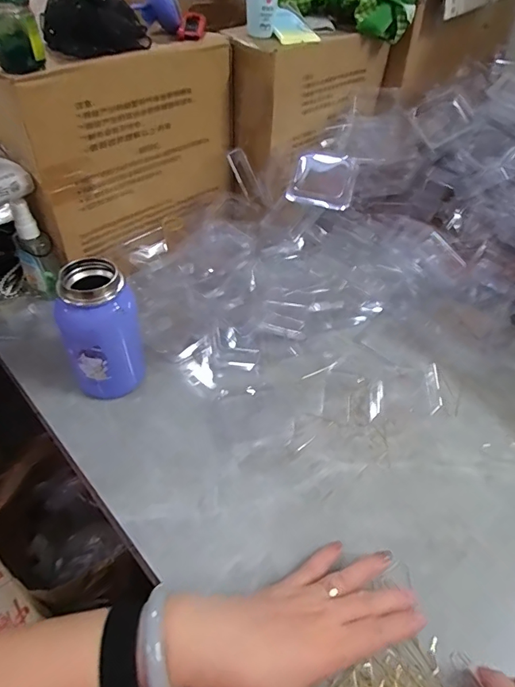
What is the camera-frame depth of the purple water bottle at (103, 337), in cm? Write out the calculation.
Edges: (83, 258), (118, 398)
Actual span across the view ≈ 14.5 cm
Span in pixels = √((118 - 83)² + (398 - 258)²) = 144 px
Focal length ≈ 450 px
Depth = focal length · actual span / span in pixels = 450 · 14.5 / 144 = 45.3 cm
